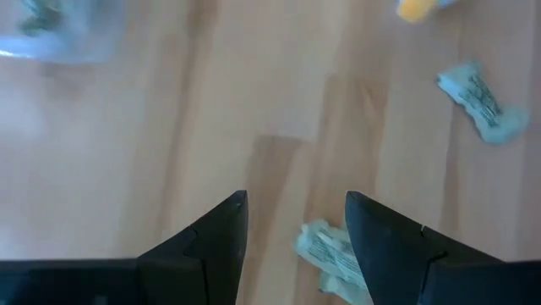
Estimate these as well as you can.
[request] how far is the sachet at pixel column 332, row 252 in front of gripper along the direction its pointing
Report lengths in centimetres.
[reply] 5.0 cm
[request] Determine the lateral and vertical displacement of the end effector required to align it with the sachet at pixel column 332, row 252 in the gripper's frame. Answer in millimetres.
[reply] 29 mm to the right; 66 mm down
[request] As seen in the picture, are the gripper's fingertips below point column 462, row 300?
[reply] no
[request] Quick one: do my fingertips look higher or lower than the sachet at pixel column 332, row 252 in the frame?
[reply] higher
